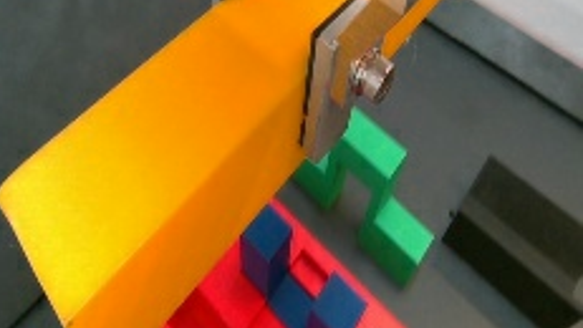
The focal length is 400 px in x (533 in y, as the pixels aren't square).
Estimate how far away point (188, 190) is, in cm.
11.0
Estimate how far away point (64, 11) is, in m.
0.398
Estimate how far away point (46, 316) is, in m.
0.393
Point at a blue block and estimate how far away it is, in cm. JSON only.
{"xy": [266, 246], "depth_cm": 30.6}
